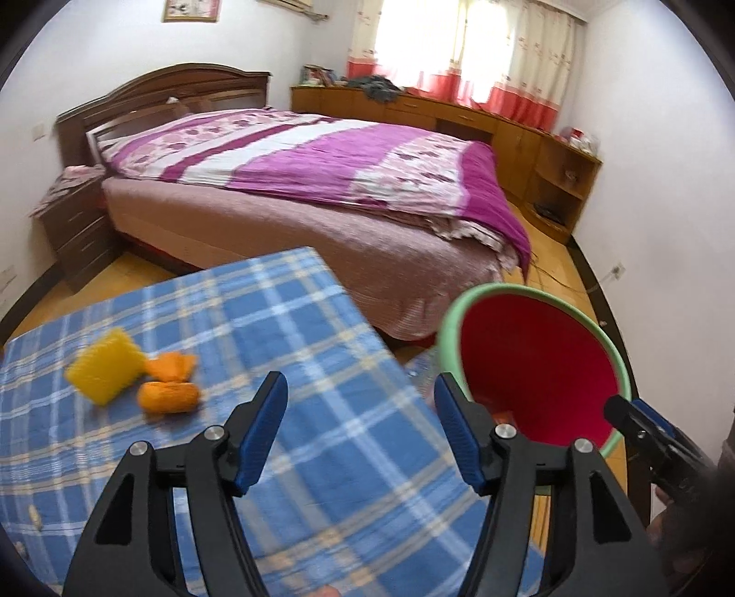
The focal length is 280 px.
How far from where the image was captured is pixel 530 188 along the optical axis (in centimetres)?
210.5

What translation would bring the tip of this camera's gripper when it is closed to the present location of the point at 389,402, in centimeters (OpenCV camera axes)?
(2.2, 5.0, 10.1)

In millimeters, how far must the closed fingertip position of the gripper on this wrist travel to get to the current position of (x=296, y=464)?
111

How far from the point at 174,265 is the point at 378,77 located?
2809mm

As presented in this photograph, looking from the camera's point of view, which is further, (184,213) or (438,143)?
(438,143)

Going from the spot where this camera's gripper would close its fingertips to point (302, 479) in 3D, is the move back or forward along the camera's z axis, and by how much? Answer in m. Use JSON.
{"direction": "forward", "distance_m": 0.043}

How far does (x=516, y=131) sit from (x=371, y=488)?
2.90 meters

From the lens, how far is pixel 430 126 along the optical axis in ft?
7.81

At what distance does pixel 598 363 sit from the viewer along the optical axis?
10.37 inches

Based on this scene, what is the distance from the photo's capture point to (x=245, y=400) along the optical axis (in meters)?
0.21

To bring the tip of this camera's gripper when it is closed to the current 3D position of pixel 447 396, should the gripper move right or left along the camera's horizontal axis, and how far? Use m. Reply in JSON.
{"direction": "right", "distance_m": 0.031}

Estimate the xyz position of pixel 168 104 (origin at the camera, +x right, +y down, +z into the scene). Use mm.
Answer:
(-1380, -1413, 1244)

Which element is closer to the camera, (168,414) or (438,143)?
(168,414)

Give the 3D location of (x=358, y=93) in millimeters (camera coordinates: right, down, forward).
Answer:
(-65, -2229, 2392)

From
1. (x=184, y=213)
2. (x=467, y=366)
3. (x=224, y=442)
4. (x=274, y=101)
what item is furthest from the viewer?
(x=274, y=101)

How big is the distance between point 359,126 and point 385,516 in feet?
6.46

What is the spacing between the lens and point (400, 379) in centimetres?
25.0

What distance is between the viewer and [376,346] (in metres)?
0.28

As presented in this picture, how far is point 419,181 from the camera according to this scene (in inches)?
27.97

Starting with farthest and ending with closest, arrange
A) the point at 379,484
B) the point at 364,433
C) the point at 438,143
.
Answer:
the point at 438,143
the point at 364,433
the point at 379,484

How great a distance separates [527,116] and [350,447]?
11.049 ft

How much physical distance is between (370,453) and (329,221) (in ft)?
1.94

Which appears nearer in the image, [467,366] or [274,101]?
[467,366]

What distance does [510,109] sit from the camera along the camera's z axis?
7.143 feet

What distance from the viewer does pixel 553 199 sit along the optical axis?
199.5 cm

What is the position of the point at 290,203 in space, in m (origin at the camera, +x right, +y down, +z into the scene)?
(-0.203, -0.275, 0.723)

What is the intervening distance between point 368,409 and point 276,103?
10.978 ft
